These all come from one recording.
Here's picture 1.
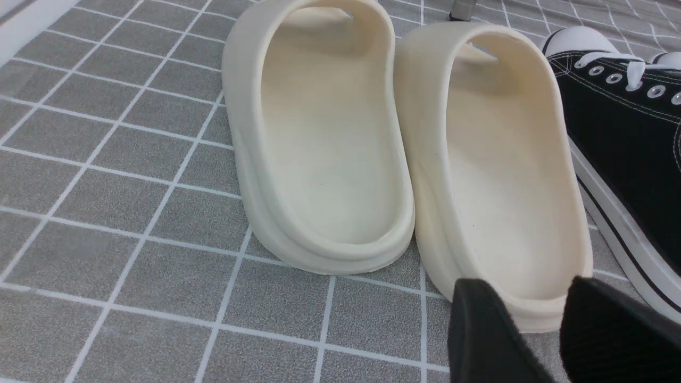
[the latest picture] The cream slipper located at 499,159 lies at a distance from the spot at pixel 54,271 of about 252 millimetres.
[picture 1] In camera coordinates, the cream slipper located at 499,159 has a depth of 306 millimetres.
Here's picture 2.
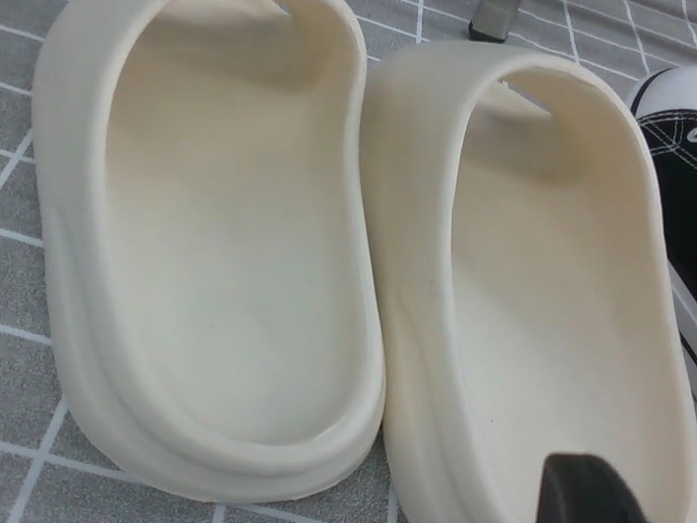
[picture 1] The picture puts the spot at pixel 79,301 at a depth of 206 millimetres.
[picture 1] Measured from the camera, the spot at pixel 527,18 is 533 millimetres away.
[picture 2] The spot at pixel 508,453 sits 264 millimetres from the camera.
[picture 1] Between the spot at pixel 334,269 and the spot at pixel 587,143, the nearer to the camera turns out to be the spot at pixel 334,269.
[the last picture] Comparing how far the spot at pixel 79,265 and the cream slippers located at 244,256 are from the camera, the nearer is the spot at pixel 79,265.
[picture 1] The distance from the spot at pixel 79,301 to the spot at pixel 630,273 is 294 millimetres.
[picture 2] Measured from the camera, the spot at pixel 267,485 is 232 millimetres away.
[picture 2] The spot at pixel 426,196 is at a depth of 281 millimetres.
